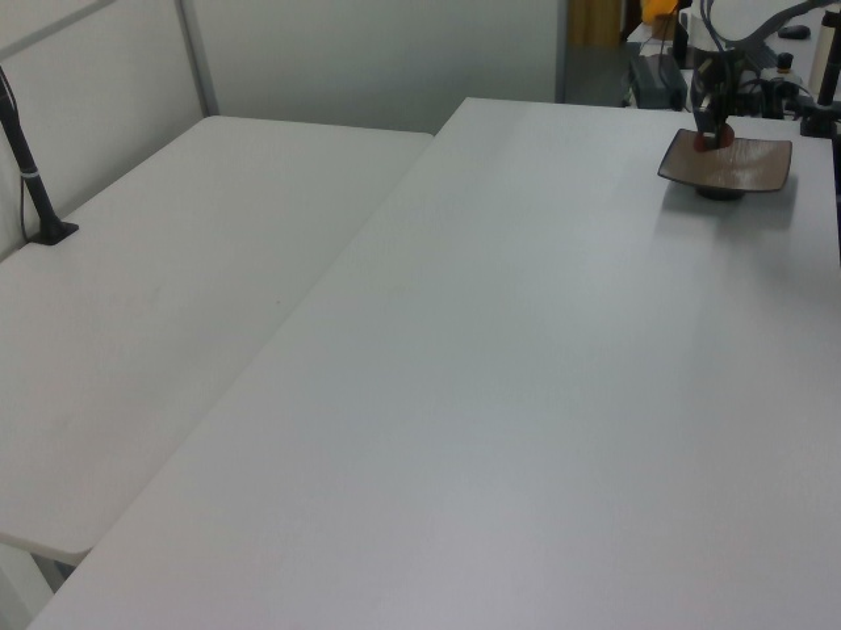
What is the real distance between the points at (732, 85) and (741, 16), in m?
0.255
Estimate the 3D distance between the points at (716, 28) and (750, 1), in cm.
5.7
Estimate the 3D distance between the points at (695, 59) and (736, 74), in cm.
6.5
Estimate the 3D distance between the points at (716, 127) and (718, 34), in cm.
24.8
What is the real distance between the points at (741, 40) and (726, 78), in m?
0.176
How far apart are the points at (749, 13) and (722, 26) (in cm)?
4.0
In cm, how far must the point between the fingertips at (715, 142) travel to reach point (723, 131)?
2.1
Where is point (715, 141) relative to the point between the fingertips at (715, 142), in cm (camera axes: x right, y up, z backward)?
-0.9, -0.3, 2.4
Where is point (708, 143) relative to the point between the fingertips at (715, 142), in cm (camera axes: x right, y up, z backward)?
-1.8, -0.6, 1.9
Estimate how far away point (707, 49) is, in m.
1.210
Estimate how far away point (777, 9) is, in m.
1.018
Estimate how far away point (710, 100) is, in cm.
126.3
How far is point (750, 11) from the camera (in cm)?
103.5
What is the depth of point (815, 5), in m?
0.989
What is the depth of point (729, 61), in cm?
121.9
